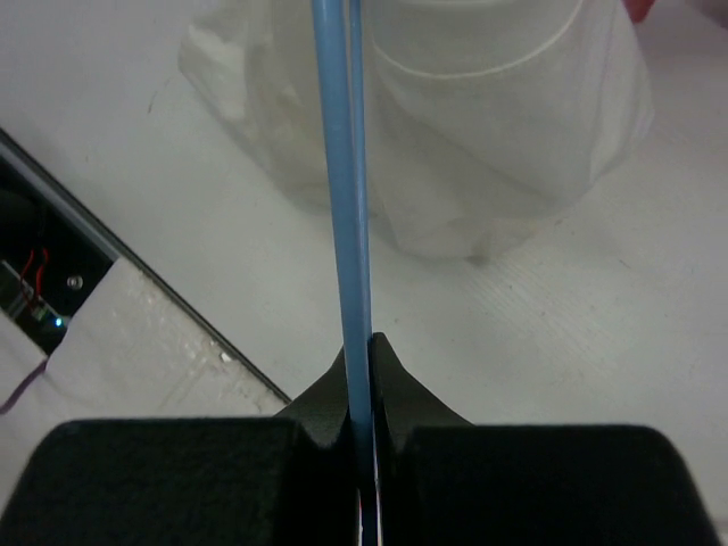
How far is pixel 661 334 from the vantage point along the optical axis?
361 mm

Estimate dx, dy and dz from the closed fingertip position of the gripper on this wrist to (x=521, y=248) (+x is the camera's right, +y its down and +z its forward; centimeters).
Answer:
(12.8, -4.5, 23.2)

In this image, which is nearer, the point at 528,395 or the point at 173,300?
the point at 528,395

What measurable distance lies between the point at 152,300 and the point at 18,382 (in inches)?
6.41

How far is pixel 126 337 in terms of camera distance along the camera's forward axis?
1.372 feet

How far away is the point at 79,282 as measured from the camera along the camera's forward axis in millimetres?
421

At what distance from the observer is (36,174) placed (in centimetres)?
45.0

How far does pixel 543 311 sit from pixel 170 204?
0.357m

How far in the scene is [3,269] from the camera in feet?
1.453

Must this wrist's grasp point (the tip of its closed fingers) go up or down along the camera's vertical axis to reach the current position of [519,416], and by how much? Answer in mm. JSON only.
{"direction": "down", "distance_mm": 96}

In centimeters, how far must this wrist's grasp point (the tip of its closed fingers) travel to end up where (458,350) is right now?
24.8

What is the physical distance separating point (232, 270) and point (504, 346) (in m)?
0.253

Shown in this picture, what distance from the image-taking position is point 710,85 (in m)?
0.370

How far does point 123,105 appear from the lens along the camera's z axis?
0.445 metres

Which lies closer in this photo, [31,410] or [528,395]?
[528,395]

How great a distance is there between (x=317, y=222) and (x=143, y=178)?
18.3 cm

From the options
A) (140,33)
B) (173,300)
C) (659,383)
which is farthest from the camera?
(140,33)

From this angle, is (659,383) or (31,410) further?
(31,410)

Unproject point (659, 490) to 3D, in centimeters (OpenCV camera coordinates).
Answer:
(2.0, 1.5, 3.1)

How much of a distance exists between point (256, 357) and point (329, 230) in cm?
13.3

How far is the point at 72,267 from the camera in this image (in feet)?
1.393

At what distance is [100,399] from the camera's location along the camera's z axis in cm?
41.8

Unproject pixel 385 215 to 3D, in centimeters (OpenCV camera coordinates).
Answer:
(1.1, -5.7, 39.7)

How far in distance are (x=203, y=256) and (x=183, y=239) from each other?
26 millimetres

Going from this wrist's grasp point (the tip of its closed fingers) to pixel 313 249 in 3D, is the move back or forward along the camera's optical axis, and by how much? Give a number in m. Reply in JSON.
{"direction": "forward", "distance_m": 0.257}

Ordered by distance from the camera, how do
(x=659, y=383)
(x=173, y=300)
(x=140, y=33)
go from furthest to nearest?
(x=140, y=33)
(x=173, y=300)
(x=659, y=383)

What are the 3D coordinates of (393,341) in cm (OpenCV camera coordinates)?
(1.7, 5.4, 39.0)
